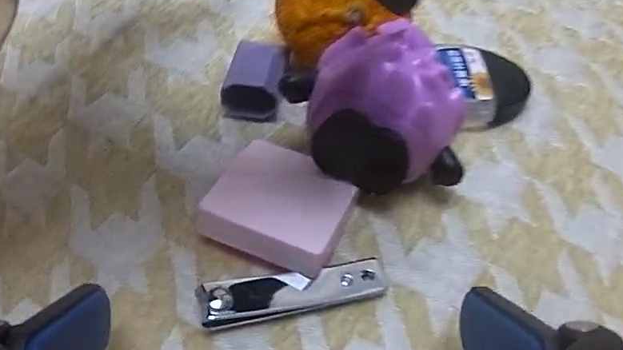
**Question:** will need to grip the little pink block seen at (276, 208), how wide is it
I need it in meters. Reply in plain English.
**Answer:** Looks like 0.043 m.

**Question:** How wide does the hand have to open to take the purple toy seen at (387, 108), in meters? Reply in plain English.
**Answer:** Around 0.051 m across.

